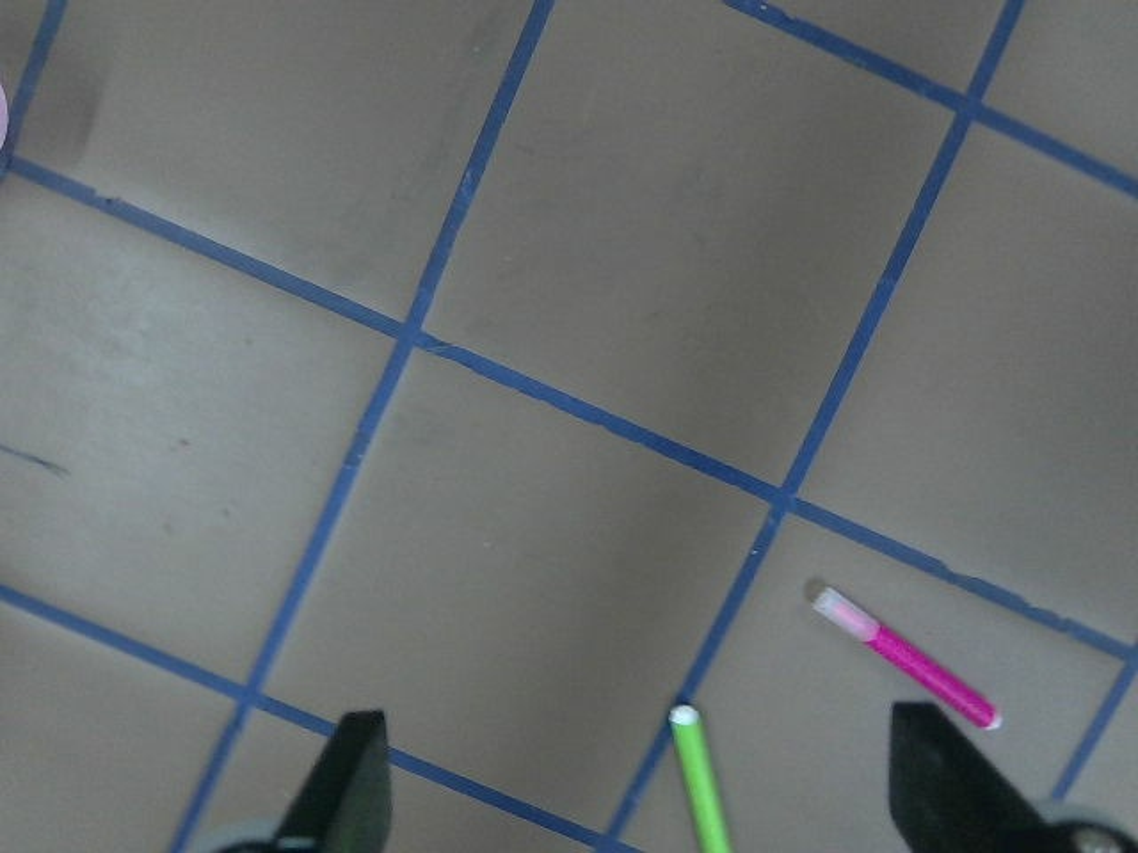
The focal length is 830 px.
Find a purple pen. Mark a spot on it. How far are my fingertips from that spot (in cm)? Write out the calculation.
Where the fingertips would meet: pixel (633, 726), depth ≈ 16.0 cm
Purple pen: pixel (866, 629), depth ≈ 48.3 cm
Ahead = object depth - fingertip depth = 48.3 - 16.0 = 32.3 cm
Right of the fingertips ≈ 16.1 cm
Down from the fingertips ≈ 6.0 cm
Total distance = √(ahead² + right² + down²) = √(32.3² + 16.1² + 6.0²) = 36.6 cm
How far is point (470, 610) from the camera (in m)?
0.493
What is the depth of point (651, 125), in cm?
45.6
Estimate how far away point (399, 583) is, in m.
0.490
